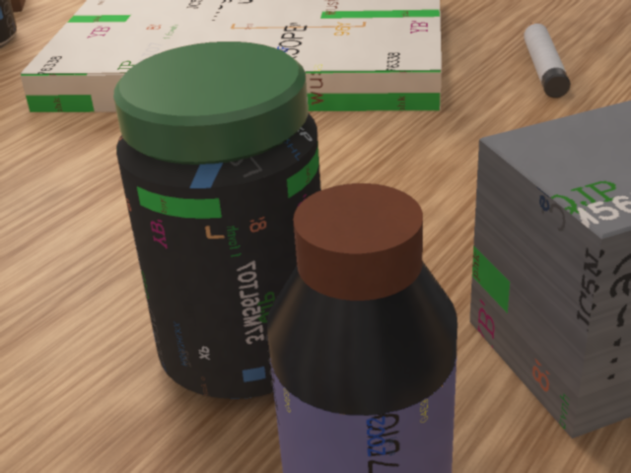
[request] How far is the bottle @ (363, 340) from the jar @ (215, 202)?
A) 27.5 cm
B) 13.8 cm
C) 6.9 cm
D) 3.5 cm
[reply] C
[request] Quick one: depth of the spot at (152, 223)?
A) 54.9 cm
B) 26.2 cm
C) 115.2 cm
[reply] B
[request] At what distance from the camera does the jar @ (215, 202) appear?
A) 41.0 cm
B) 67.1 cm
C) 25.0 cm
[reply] C
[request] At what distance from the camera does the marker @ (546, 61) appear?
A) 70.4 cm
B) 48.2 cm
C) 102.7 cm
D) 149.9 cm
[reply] B
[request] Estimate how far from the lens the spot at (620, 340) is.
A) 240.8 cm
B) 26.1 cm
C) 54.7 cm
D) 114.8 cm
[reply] B
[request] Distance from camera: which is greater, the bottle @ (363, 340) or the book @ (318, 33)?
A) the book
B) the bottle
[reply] A
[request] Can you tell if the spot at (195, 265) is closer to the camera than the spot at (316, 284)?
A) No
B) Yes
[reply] A
